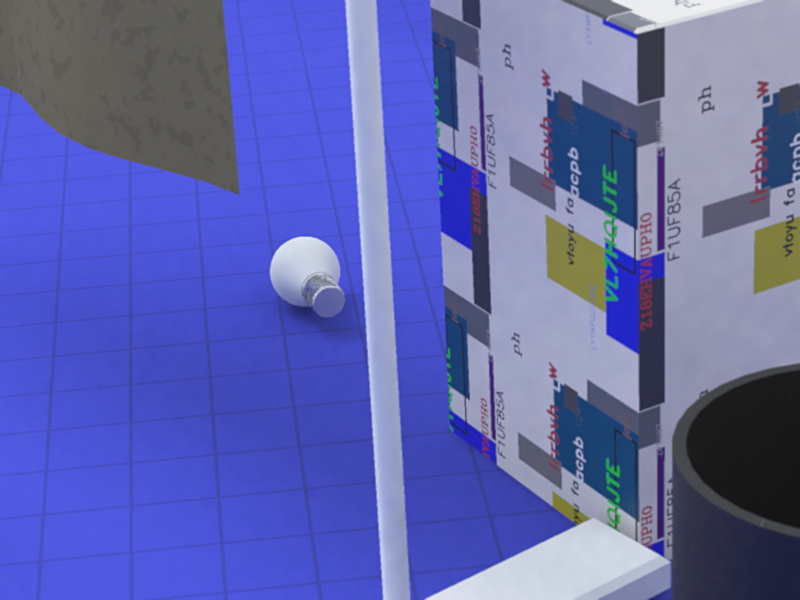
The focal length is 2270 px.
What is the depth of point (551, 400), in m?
0.636
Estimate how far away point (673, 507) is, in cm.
49.6
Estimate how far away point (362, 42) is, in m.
0.499
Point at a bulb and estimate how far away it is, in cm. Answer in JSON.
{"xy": [308, 276], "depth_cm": 76.2}
